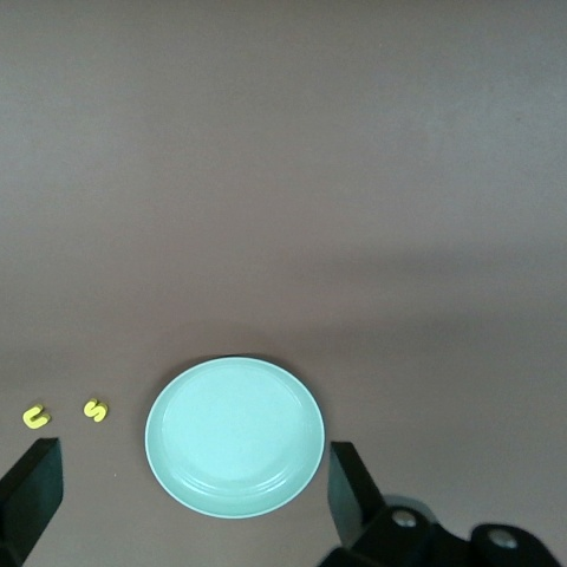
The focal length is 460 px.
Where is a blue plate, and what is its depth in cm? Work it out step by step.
Location: (235, 425)
Opposite edges: (174, 498), (294, 377)
Size in pixels = √((294 - 174)² + (498 - 377)²) = 170 px
True size ≈ 19.8 cm
Distance from the camera = focal length × true size / size in pixels = 460 × 19.8 / 170 = 53.6 cm
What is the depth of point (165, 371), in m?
0.508
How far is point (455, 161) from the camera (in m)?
0.462
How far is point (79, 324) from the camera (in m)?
0.495
